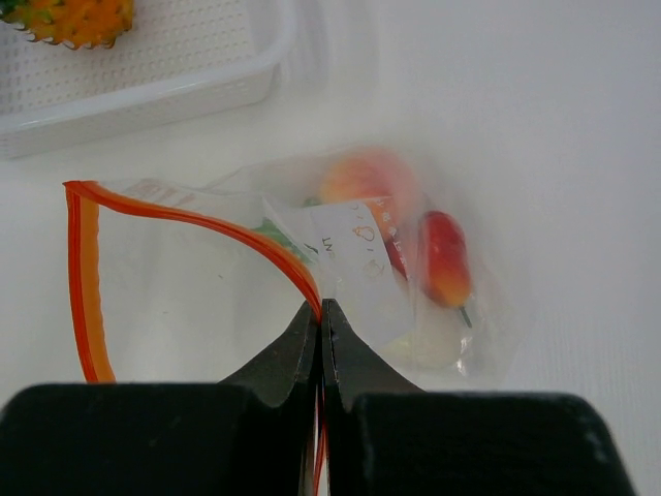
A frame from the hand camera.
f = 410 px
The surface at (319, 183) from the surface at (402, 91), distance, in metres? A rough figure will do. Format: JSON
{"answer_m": 0.12}
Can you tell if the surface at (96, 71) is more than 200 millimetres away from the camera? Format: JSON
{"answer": true}
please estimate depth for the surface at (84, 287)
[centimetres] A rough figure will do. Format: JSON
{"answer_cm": 36}
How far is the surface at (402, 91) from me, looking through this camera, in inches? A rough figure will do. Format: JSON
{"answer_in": 15}
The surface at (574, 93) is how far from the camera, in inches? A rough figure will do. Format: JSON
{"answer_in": 15}
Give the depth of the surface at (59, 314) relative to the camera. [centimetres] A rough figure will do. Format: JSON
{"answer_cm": 36}
